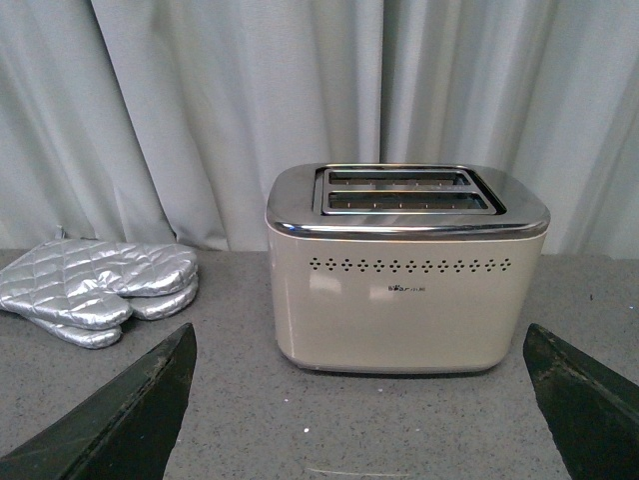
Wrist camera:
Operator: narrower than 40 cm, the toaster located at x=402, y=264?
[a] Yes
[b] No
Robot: a
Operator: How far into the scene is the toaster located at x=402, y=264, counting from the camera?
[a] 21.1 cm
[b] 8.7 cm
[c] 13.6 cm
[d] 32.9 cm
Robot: d
